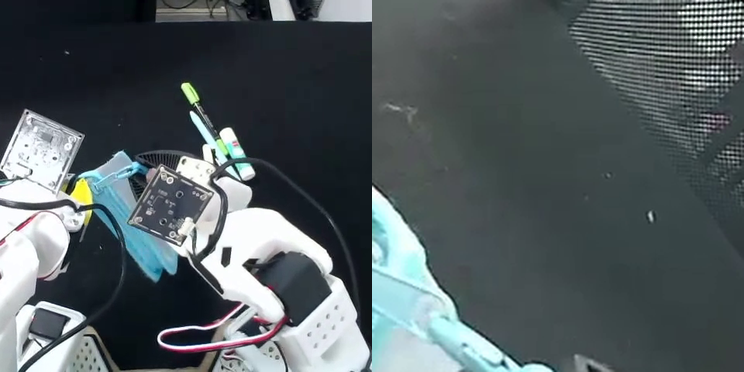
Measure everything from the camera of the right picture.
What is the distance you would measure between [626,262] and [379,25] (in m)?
0.233

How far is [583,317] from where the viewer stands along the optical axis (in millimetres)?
429

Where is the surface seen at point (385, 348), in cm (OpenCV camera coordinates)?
(-3.4, 3.2, 14.6)

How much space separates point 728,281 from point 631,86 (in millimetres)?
195

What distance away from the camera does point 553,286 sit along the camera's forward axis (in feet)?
1.425

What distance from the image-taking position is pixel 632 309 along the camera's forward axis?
17.71 inches

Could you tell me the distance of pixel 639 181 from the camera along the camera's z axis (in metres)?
0.535

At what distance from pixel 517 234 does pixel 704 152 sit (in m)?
0.206

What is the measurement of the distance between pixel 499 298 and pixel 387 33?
213 mm

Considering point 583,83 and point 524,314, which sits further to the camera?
point 583,83

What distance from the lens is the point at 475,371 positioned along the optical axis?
12.5 cm

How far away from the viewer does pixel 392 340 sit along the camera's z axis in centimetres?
14.7

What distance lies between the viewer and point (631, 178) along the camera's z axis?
1.747 ft

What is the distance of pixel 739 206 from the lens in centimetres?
58.2

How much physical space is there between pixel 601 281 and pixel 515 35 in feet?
0.744

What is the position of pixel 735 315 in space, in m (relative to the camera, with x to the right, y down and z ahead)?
(0.120, 0.087, 0.486)

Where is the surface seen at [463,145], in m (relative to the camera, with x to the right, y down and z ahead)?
(-0.060, -0.026, 0.480)

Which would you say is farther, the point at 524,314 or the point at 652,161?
the point at 652,161

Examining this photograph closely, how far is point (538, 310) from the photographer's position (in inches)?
16.44

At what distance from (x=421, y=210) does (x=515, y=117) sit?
12.0cm
